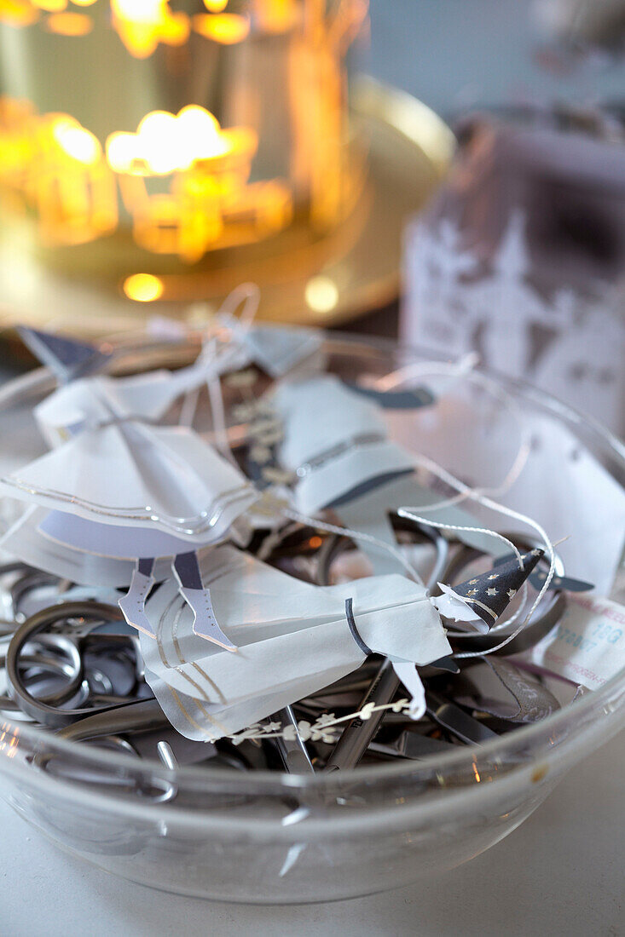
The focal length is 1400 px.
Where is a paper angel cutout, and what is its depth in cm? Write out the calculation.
Position in the image: (279, 640)
Edge pixels: (147, 663), (436, 616)
Apparent size = sqrt((436 - 147)^2 + (663 - 616)^2) = 293 px
Physical size ≈ 6.5 cm
Depth = focal length * physical size / apparent size = 1400 * 6.5 / 293 = 31.1 cm
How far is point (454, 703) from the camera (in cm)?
33.0
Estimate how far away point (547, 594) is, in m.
0.341
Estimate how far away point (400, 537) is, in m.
0.373
